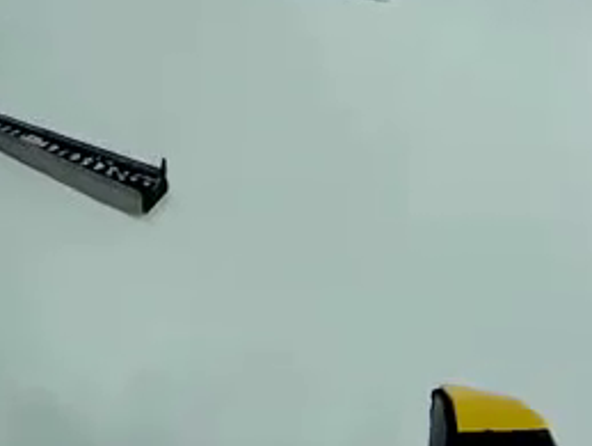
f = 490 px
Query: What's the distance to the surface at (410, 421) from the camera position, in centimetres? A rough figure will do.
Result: Around 21 centimetres.
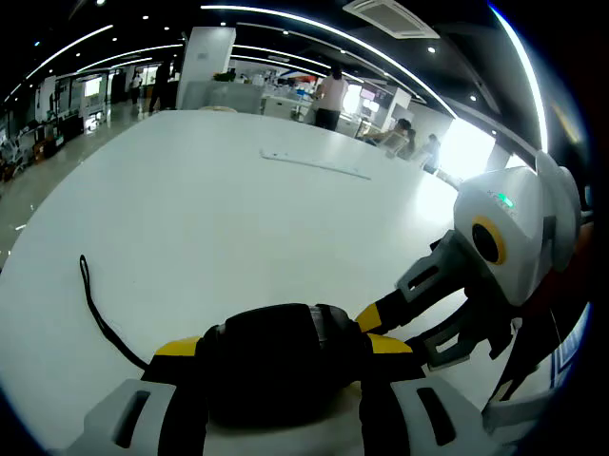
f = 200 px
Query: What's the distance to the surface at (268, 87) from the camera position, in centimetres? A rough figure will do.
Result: Around 408 centimetres.
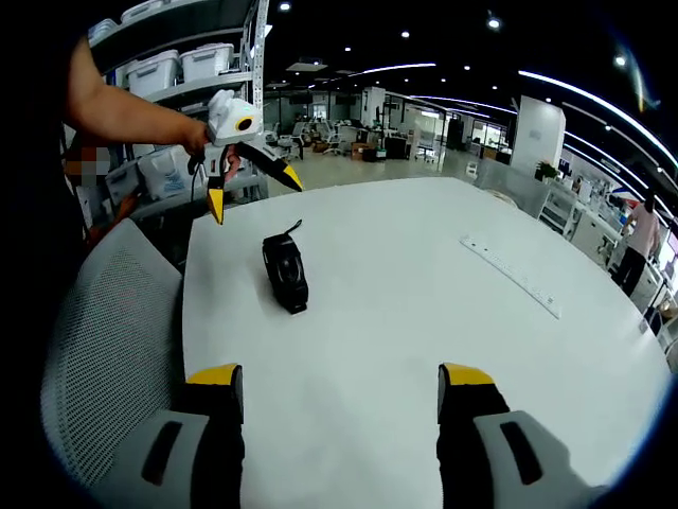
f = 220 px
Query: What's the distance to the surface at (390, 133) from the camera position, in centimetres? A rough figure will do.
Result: Around 457 centimetres.
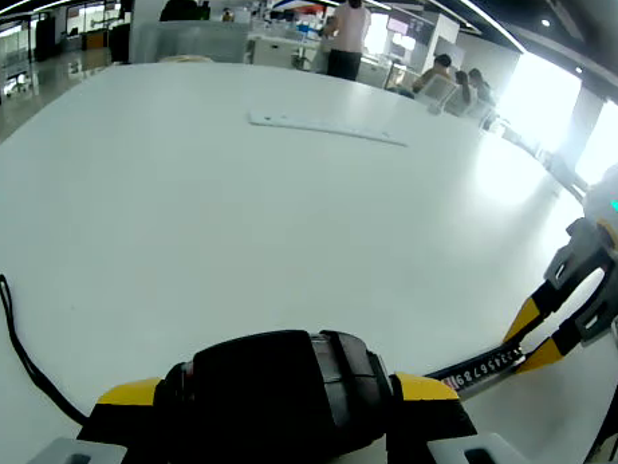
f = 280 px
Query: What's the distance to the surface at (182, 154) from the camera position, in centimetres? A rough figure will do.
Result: Around 30 centimetres.
